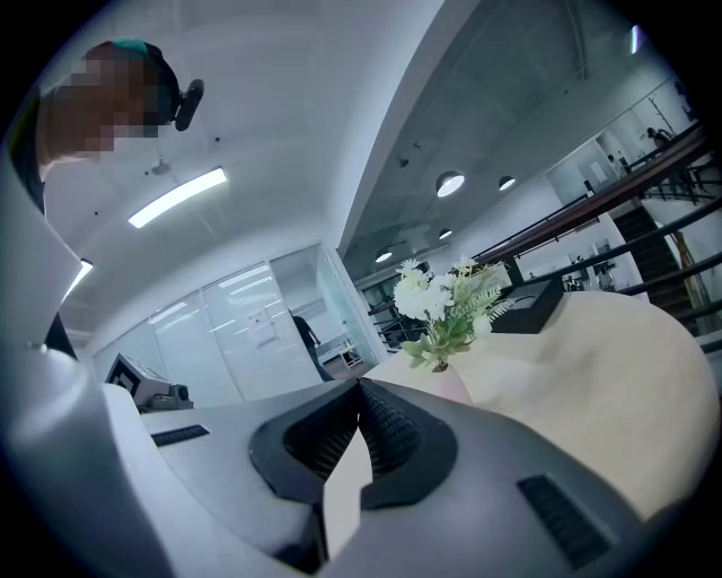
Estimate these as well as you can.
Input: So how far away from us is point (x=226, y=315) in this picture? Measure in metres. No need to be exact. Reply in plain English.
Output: Looks like 2.1 meters.
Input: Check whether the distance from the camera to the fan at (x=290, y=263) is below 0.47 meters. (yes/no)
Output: I can't spot any fan.
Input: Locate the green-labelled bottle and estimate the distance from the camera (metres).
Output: I can't find the green-labelled bottle in this picture.
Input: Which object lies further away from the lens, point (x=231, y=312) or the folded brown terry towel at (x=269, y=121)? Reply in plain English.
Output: No folded brown terry towel in view, so I can't say.
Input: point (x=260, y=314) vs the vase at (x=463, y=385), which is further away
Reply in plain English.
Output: It would be point (x=260, y=314).
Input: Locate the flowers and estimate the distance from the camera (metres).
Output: (x=443, y=296), 0.2 meters
